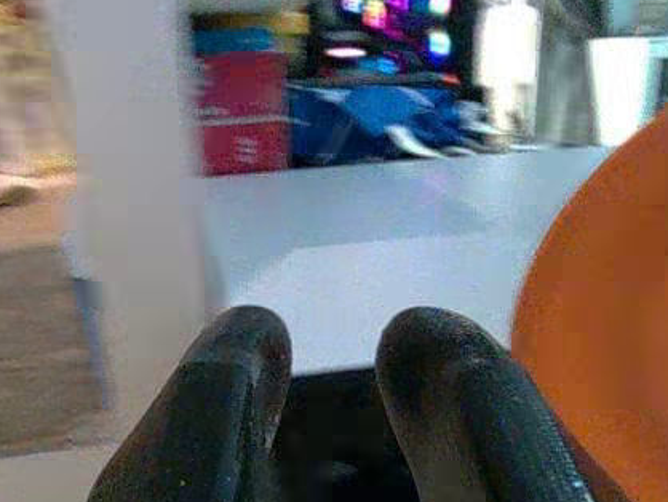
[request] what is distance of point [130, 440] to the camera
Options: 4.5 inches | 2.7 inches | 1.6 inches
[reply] 2.7 inches
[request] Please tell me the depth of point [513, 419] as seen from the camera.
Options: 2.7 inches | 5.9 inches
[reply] 2.7 inches
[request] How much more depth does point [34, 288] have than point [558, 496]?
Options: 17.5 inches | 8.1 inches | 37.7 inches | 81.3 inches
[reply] 17.5 inches
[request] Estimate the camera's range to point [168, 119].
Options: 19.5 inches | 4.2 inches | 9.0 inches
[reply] 19.5 inches
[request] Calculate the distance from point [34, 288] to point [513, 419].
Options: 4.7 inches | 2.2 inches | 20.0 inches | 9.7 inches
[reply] 20.0 inches
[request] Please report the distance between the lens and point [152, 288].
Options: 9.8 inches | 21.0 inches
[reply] 21.0 inches
